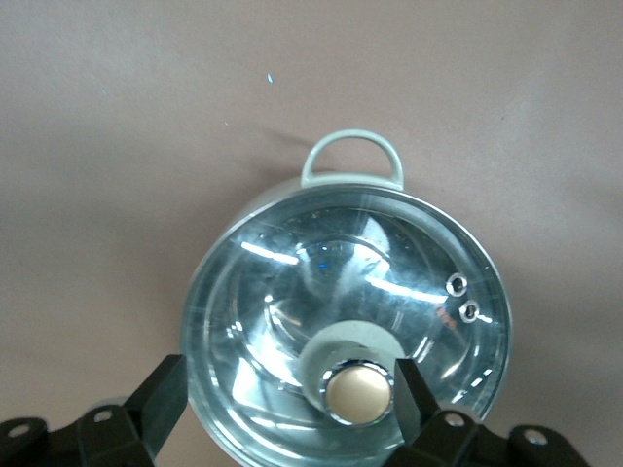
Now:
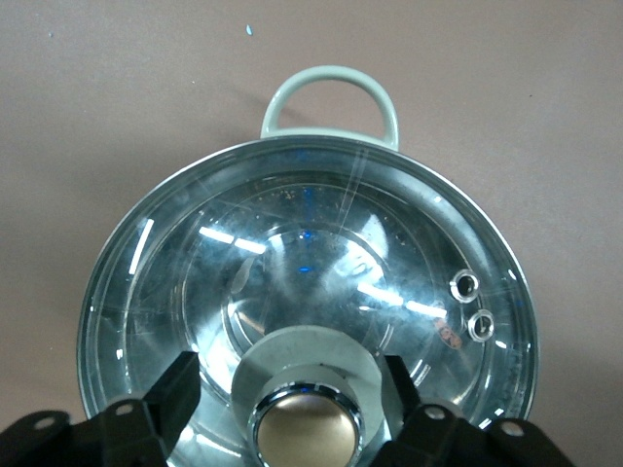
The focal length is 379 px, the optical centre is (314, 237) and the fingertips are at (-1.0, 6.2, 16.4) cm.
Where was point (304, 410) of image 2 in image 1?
[354, 376]
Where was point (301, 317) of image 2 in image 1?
[329, 311]
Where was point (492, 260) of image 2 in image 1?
[476, 265]
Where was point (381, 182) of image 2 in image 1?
[391, 211]
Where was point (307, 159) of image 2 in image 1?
[336, 199]
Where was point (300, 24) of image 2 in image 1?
[312, 71]
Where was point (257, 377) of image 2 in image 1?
[315, 359]
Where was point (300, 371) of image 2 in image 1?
[347, 352]
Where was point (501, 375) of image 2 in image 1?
[487, 345]
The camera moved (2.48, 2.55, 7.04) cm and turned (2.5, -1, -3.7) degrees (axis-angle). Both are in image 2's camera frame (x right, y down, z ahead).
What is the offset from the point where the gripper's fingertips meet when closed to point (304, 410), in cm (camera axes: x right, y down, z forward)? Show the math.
Match in image 1: (354, 376)
Lens distortion: small
Without the rotation = (354, 376) rotated by (-2.5, 1, 3.7) degrees = (352, 398)
Disparity in x = 352 - 304 = 48 px
Pixels from centre = 352 - 314 = 38 px
Depth = (focal length * move right - pixels from centre * move ahead) / disparity = (379 * 2.48 - 38 * 7.04) / 48 = (939.92 - 267.52) / 48 = 672.4 / 48 = 14.0 cm
Right of the camera = (x - centre x) * depth / focal length = (304 - 314) * 14.0 / 379 = -0.4 cm
Down from the camera = (y - centre y) * depth / focal length = (410 - 237) * 14.0 / 379 = 6.4 cm
From the fingertips = (right, down, depth) - fingertips = (-0.4, 6.4, 14.0) - (-1.0, 6.2, 16.4) = (0.6, 0.2, -2.4) cm
Between the fingers? yes
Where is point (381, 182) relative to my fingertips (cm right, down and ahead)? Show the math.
Match in image 1: (391, 211)
Lens distortion: small
Without the rotation = (391, 211) rotated by (-2.5, 1, 3.7) degrees = (399, 233)
Disparity in y = 233 - 182 = 51 px
Pixels from centre = 233 - 237 = -4 px
Depth = (focal length * move down - pixels from centre * move ahead) / disparity = (379 * 2.55 - (-4) * 7.04) / 51 = (966.45 - (-28.16)) / 51 = 994.61 / 51 = 19.5 cm
Right of the camera = (x - centre x) * depth / focal length = (381 - 314) * 19.5 / 379 = 3.4 cm
Down from the camera = (y - centre y) * depth / focal length = (182 - 237) * 19.5 / 379 = -2.8 cm
From the fingertips = (right, down, depth) - fingertips = (3.4, -2.8, 19.5) - (-1.0, 6.2, 16.4) = (4.4, -9.0, 3.1) cm
Between the fingers? no
